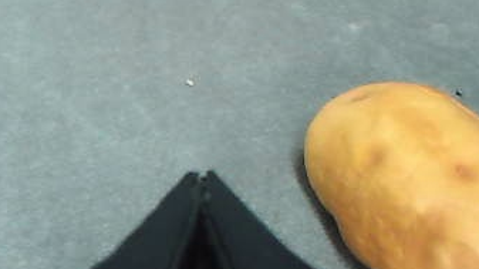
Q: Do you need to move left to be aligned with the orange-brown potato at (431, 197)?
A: No
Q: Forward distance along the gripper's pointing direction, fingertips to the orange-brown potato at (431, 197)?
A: 6.3 centimetres
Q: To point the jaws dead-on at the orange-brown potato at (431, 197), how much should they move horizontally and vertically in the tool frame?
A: Right 6.8 centimetres, down 3.5 centimetres
